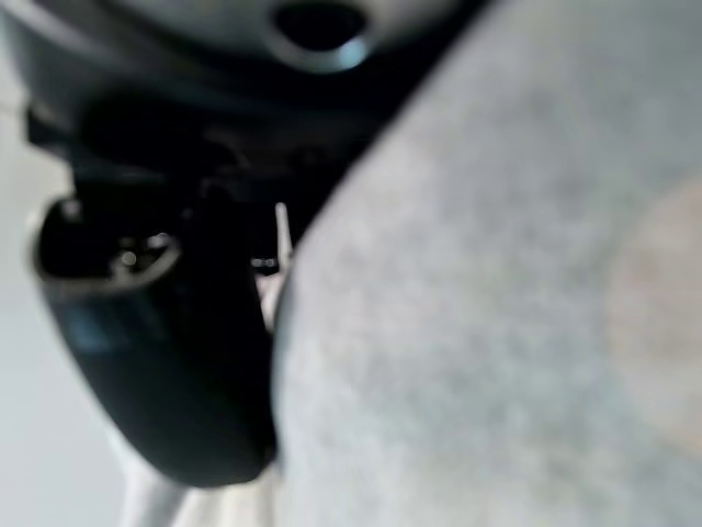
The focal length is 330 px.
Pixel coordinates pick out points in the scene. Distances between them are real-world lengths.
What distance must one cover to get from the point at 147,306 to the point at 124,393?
23mm

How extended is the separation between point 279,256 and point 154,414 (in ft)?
0.206

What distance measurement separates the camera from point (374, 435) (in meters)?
0.061

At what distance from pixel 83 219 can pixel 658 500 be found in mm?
101

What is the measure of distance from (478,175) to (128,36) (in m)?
0.053

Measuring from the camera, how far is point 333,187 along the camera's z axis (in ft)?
0.211

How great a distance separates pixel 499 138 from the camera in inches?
1.94

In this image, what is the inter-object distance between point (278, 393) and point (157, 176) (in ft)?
0.170

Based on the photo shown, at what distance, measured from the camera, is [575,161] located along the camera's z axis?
46 millimetres

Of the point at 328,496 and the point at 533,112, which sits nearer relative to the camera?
the point at 533,112

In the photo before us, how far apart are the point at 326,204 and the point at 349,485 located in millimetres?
57

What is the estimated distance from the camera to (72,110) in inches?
2.02

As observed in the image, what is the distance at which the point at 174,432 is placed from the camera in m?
0.073

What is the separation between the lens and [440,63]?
5.2cm

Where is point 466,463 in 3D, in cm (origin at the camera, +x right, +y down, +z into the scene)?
(1.9, 3.1, 5.4)

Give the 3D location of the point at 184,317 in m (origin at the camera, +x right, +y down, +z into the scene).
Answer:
(-0.030, 0.008, 0.060)

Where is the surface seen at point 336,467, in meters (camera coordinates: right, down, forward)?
(-0.003, 0.039, 0.068)

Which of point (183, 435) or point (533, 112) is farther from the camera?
point (183, 435)

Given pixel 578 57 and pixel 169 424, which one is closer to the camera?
pixel 578 57

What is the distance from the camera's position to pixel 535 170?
48mm

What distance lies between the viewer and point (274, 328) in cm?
7.8
